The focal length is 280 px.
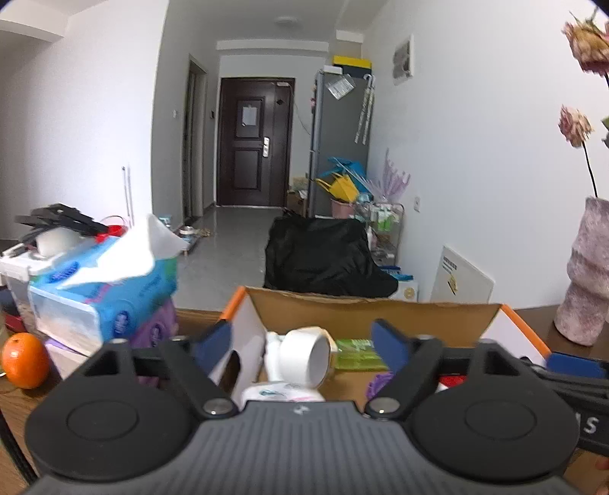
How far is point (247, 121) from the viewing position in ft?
13.21

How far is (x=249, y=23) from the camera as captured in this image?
2.80m

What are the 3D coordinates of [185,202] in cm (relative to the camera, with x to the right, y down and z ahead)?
(-145.6, -63.0, 330.0)

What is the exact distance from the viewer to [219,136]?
4.07 meters

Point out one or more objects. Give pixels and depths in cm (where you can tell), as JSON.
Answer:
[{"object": "blue tissue pack", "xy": [103, 289], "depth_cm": 18.2}, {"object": "white tape roll", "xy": [305, 360]}, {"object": "open cardboard box", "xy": [343, 308], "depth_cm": 31.0}, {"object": "green bottle", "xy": [356, 354], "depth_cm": 28.0}, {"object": "orange", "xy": [25, 360]}]

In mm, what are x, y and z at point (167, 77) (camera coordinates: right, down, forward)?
(-1278, -1665, 2089)

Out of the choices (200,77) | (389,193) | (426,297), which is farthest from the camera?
(200,77)

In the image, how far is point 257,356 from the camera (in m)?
0.29

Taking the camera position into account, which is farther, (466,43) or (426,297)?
(426,297)

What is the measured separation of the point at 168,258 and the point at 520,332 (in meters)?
0.39

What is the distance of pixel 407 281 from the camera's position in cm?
156.0

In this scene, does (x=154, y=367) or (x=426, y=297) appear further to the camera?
(x=426, y=297)

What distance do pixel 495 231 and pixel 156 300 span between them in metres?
1.11

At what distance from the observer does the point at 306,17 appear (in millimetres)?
2617

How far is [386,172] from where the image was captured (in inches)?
84.77

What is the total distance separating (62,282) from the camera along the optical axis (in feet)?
0.55

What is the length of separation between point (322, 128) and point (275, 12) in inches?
69.78

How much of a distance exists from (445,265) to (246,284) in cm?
139.5
